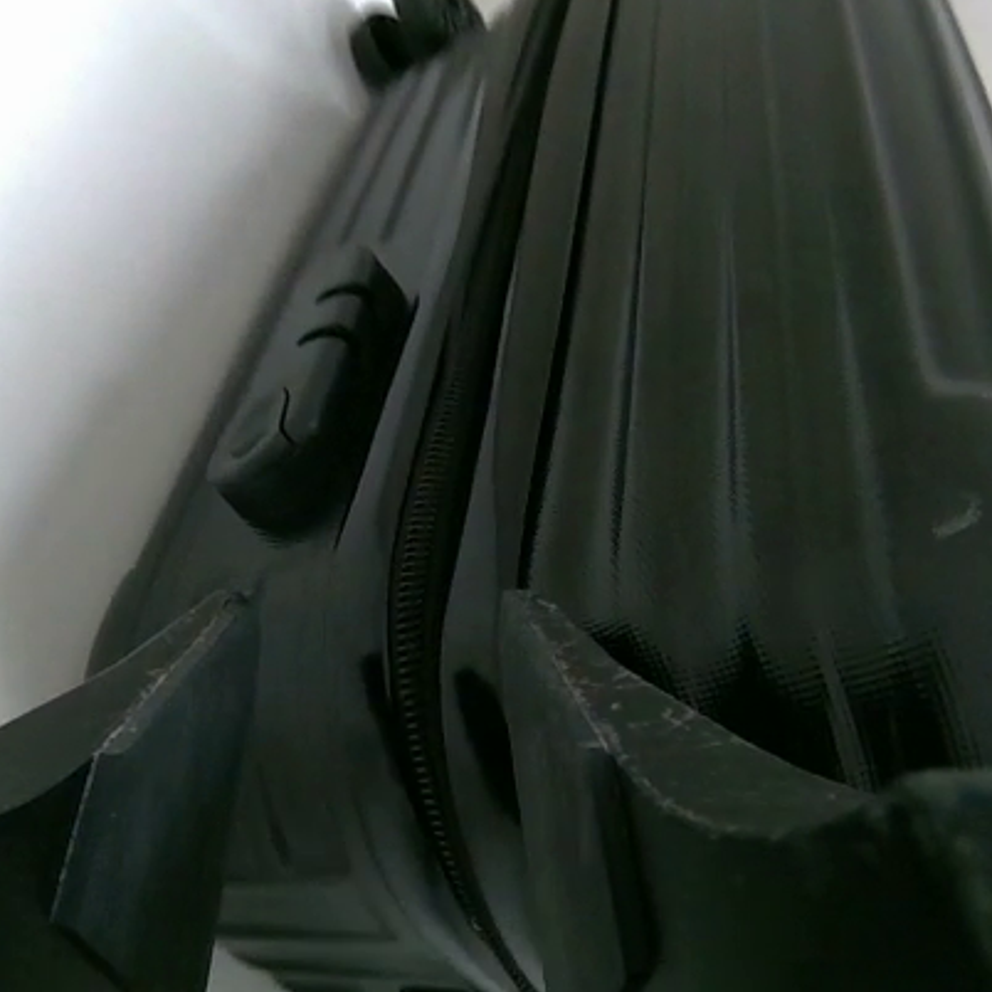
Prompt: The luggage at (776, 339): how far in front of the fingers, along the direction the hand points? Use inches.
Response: 1.7 inches

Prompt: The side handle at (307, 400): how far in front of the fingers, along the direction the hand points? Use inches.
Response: 2.5 inches

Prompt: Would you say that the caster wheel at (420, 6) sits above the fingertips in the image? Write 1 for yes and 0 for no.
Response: 1

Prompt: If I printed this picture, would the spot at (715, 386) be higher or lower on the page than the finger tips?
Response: higher

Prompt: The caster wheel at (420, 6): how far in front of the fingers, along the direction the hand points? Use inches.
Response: 13.3 inches

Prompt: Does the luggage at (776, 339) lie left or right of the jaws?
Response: right

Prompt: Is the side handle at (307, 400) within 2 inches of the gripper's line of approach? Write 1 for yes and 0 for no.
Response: 1

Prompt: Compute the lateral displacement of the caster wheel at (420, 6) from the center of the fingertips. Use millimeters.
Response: right 11 millimeters

